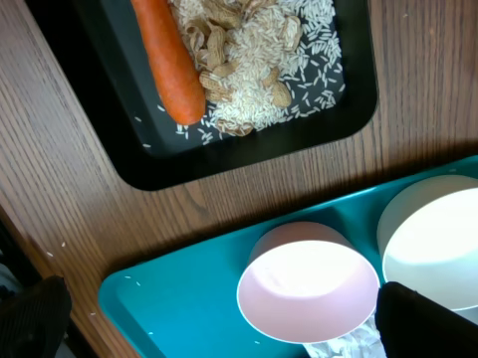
The black tray at column 89, row 26, when compared with the carrot at column 175, row 74 in the photo, sits on the left.
Vertical direction in the photo, the small pink round bowl at column 308, row 283 to the black tray at column 89, row 26: up.
To line the small pink round bowl at column 308, row 283 up with the gripper, the robot's other arm would have to move it in this image to the left.
If the black tray at column 89, row 26 were picked up and set down at the teal tray at column 168, row 297, it would have traveled across the image to the right.
Sliding the teal tray at column 168, row 297 over to the carrot at column 175, row 74 would move it in the image in this vertical direction: up.
Pushing the carrot at column 175, row 74 to the teal tray at column 168, row 297 moves it, in depth from the camera, farther
